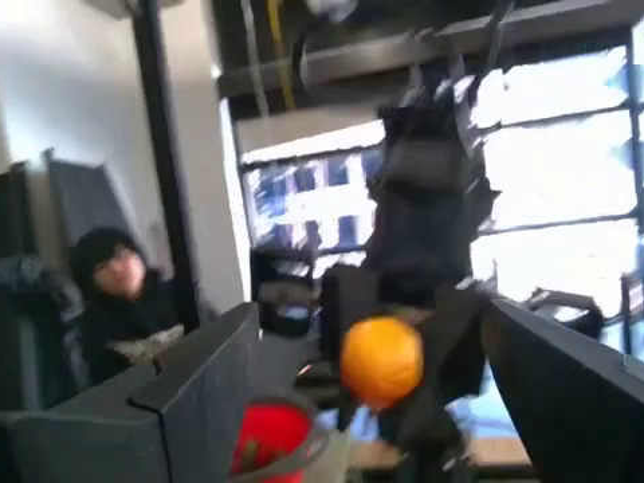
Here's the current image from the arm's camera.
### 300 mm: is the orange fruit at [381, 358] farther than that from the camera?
nope

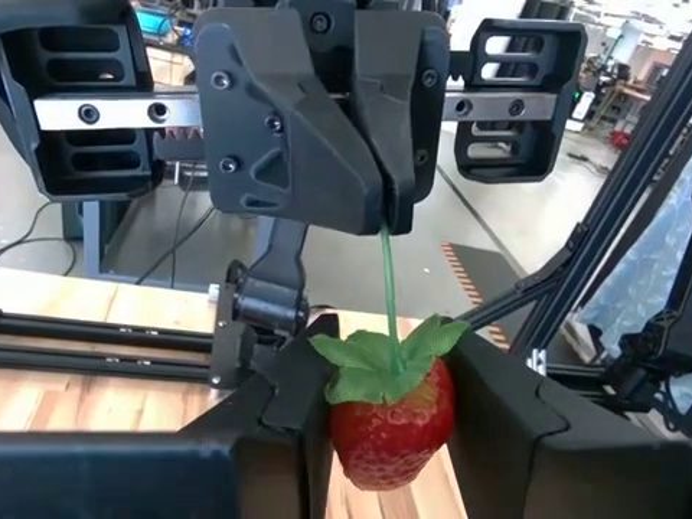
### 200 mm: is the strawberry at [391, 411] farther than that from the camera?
nope

